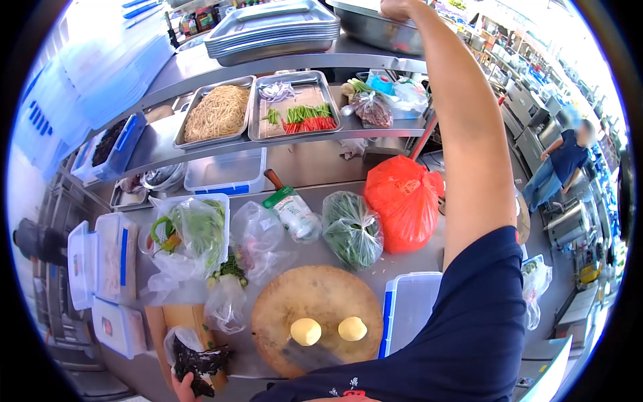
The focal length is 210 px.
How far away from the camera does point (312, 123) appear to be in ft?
2.011

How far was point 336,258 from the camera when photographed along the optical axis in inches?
28.96

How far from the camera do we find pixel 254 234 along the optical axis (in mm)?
685

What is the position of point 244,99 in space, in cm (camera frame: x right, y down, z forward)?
(-29.1, -36.8, 69.7)

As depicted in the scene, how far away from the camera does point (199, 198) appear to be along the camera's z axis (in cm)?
72.9

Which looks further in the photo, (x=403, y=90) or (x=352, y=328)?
(x=403, y=90)

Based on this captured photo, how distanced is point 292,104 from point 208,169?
56.8cm

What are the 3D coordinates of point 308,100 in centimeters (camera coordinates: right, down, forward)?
(-4.5, -35.3, 71.6)

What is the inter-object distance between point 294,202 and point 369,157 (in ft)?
1.305

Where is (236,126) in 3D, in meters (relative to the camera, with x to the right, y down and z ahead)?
(-0.285, -0.234, 0.634)

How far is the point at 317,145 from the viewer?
4.453ft

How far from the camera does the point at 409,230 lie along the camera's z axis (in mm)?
620

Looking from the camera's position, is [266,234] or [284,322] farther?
[266,234]

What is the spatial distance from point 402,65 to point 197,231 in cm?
78.2

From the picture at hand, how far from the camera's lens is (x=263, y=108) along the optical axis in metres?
0.687

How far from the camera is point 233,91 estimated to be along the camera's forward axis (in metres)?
0.676

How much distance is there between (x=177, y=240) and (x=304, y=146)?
88.2 centimetres

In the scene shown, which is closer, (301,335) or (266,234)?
(301,335)

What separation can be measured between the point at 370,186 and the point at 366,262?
0.952 ft

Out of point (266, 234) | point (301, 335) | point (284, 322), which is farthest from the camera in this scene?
point (266, 234)

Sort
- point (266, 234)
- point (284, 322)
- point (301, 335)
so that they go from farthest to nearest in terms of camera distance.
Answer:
1. point (266, 234)
2. point (284, 322)
3. point (301, 335)

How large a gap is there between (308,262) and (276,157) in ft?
2.179

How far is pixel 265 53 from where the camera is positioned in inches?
13.77
